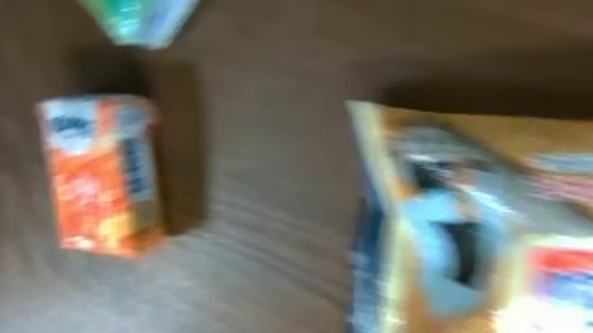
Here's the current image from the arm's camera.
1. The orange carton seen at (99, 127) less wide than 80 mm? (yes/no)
Yes.
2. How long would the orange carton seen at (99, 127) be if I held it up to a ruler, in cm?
7.2 cm.
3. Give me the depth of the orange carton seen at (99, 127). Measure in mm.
264 mm.
